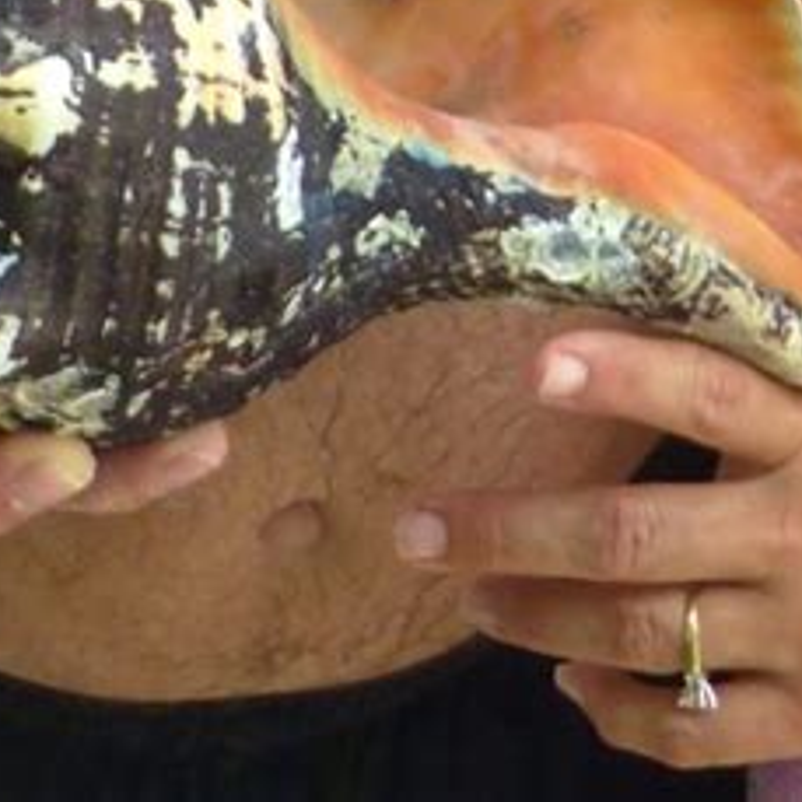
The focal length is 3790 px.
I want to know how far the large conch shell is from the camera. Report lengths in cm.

64.9 cm

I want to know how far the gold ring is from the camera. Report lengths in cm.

77.3 cm

